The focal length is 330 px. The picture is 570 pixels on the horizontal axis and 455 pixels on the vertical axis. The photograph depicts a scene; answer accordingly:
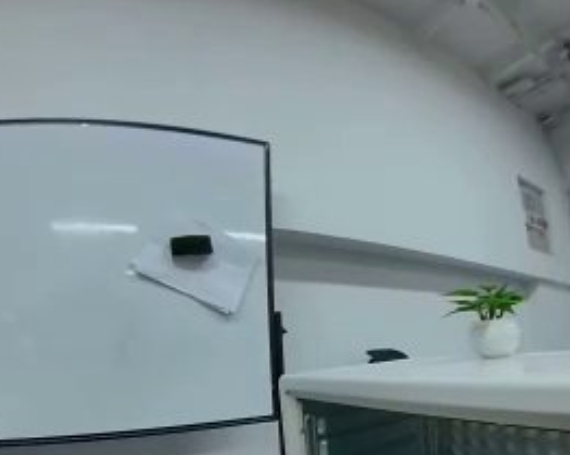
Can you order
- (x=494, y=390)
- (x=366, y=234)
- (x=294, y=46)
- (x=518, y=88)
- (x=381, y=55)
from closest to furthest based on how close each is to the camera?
1. (x=494, y=390)
2. (x=366, y=234)
3. (x=294, y=46)
4. (x=381, y=55)
5. (x=518, y=88)

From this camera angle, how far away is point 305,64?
5.235ft

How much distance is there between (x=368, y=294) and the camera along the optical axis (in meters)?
1.455

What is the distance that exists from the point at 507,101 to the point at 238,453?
3.149 m

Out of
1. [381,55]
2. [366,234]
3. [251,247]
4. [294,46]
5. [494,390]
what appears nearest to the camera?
[494,390]

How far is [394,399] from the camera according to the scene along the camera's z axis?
21.0 cm

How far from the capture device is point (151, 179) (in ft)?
3.104

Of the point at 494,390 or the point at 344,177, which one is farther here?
the point at 344,177

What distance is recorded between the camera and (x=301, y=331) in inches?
49.78

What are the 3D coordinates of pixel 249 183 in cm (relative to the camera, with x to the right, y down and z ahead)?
(-11.1, -13.6, 106.2)

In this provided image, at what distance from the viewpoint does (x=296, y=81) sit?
1.531 m

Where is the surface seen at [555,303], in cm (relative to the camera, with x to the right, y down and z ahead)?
(206.7, 43.5, 201.4)

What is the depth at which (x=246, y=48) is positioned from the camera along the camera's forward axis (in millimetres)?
1492

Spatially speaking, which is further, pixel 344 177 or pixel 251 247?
pixel 344 177

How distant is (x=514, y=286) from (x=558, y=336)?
64.5cm

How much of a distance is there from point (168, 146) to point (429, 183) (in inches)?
49.47

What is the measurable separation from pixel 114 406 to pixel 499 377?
0.859 m

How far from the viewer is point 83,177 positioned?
0.877m

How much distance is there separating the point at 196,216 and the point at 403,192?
1013mm

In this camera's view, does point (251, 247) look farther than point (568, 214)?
No

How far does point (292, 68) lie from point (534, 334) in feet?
7.220

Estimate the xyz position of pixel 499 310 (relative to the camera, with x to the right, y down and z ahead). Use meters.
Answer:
(0.246, 0.081, 0.325)

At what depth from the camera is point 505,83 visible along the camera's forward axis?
2.414 metres
